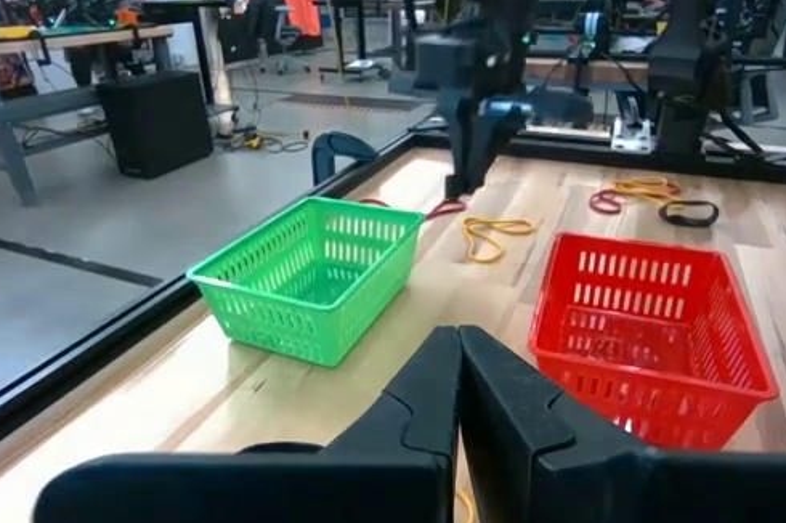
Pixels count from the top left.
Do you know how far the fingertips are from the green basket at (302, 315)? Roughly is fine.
21 cm
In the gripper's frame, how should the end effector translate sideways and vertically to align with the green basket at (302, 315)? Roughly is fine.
8 cm left; 8 cm down
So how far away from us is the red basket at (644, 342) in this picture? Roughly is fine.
36 cm
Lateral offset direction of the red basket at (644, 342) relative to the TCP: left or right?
right
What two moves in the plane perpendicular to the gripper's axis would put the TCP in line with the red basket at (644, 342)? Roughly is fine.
15 cm right; 12 cm down
